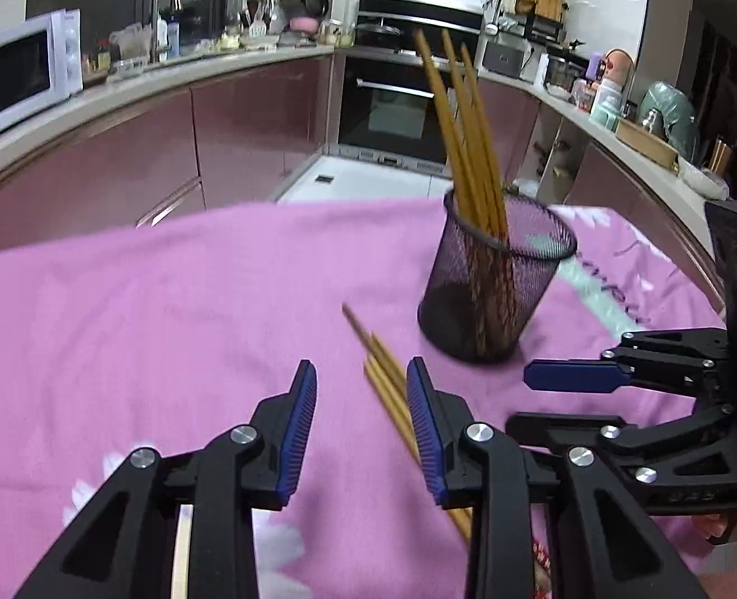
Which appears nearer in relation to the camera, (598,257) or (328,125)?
(598,257)

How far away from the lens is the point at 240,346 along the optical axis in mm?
214

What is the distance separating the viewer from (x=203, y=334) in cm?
21.5

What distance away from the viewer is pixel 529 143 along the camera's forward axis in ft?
5.519

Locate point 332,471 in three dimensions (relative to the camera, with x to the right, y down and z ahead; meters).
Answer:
(-0.019, 0.091, 0.167)

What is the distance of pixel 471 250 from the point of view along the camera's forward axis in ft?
0.601

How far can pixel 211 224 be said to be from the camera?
291mm

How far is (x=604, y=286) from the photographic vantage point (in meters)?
0.316

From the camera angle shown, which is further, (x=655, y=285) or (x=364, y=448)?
(x=655, y=285)

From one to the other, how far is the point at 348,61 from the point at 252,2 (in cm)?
74.6

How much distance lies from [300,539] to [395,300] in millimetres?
180

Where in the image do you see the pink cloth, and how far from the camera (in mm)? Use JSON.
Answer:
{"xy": [135, 312], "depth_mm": 215}

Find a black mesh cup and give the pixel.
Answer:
[493,282]

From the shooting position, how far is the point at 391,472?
0.170 meters

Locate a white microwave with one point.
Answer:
[6, 82]

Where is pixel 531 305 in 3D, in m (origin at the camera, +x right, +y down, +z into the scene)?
(0.103, 0.005, 0.200)

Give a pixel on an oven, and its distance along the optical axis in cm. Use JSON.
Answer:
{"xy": [392, 104], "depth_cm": 195.5}

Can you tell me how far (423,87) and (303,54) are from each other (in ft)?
2.666

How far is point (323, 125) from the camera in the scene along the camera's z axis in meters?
2.078

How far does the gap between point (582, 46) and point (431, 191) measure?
1.317 m

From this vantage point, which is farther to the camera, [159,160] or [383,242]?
[159,160]
